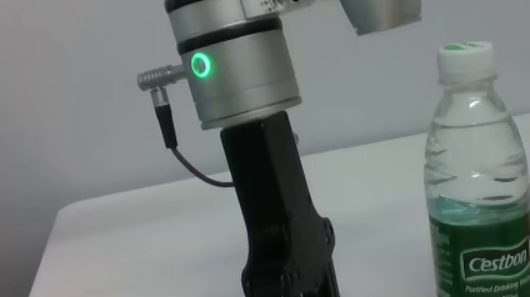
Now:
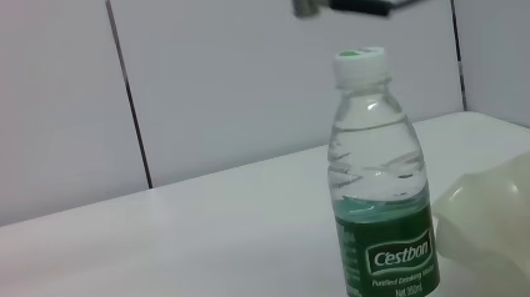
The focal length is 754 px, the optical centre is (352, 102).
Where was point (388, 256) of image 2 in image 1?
[484, 262]
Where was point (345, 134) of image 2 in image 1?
[444, 130]
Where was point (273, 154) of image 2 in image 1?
[359, 141]
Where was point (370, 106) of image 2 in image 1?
[472, 104]
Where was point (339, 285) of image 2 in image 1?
[429, 285]
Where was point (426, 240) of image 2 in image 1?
[526, 247]
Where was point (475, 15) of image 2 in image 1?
out of view
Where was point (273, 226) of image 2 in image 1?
[358, 216]
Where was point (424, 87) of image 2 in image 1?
[519, 82]
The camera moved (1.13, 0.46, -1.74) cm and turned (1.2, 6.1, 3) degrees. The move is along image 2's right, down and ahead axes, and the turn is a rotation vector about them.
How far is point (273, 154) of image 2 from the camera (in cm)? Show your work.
In image 1: (359, 141)
Lens distortion: small
Corrected for the turn = (359, 141) rotated by (-1.2, -6.1, -3) degrees = (281, 159)
Parallax in x = 281 - 273 = 8 px, too small to triangulate
Depth by eye: about 91.9 cm
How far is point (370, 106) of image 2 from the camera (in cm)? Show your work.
In image 1: (472, 104)
Lens distortion: small
Corrected for the turn = (472, 104) rotated by (-1.2, -6.1, -3) degrees = (391, 116)
Parallax in x = 391 - 370 = 21 px
Pixels from centre = 391 - 352 = 39 px
Depth = (focal length * move right - pixels from centre * move ahead) / parallax = (754 * 1.13 - 39 * (-1.74)) / 21 = (852.02 - (-67.86)) / 21 = 919.88 / 21 = 43.8 cm
